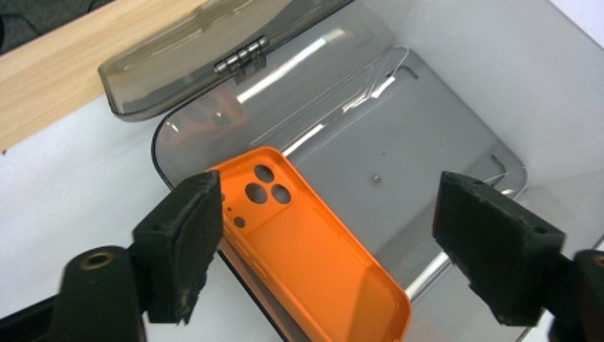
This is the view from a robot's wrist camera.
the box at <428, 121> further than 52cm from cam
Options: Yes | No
No
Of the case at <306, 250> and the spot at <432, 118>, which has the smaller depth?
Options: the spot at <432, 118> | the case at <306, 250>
the case at <306, 250>
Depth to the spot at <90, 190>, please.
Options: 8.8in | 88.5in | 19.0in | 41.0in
8.8in
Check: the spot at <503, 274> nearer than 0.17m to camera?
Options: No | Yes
Yes
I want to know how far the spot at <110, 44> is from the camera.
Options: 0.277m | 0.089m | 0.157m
0.277m
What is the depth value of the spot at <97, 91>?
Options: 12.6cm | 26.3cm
26.3cm
